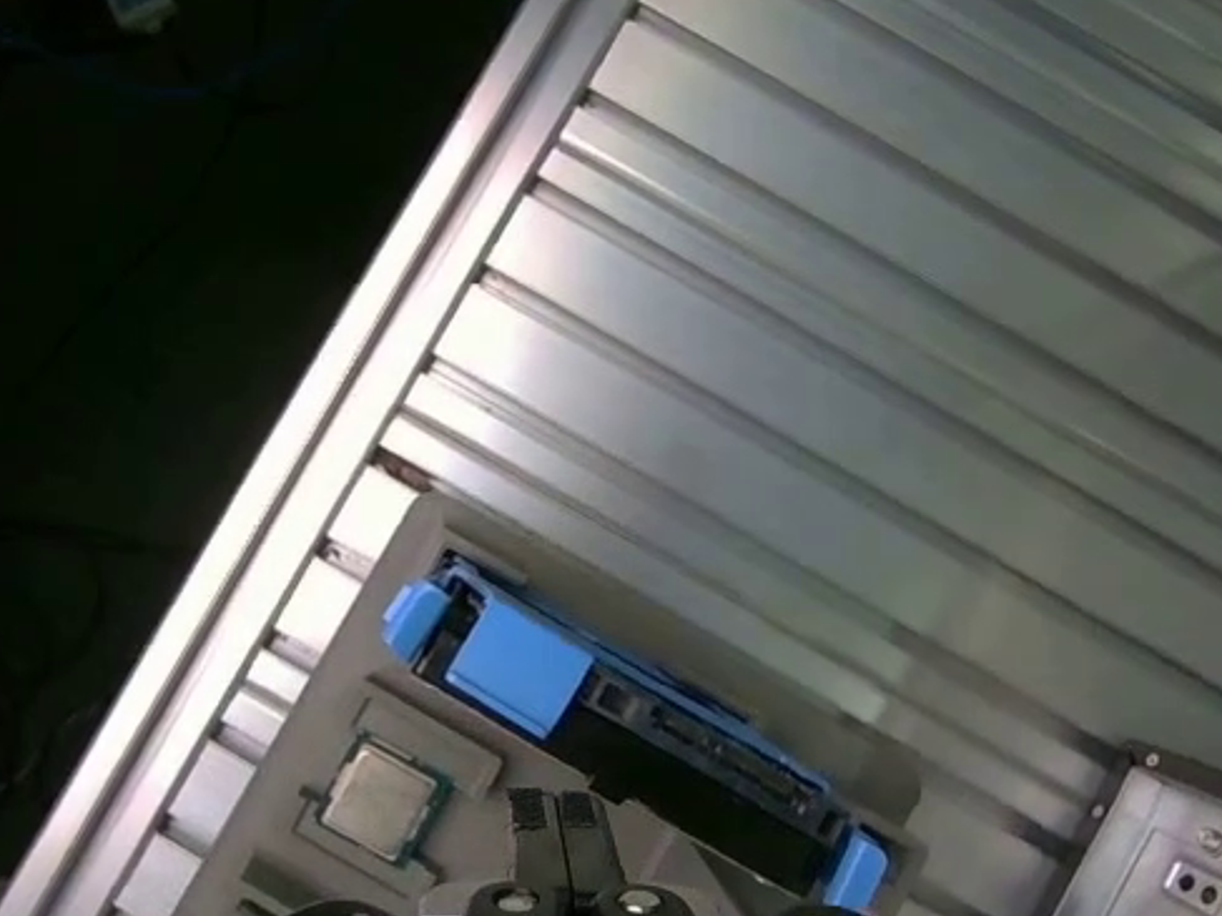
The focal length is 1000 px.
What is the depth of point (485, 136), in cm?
38.2
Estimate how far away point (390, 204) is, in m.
1.22
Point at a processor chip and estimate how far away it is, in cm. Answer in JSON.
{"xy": [382, 801], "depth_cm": 35.2}
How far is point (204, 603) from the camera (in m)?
0.37
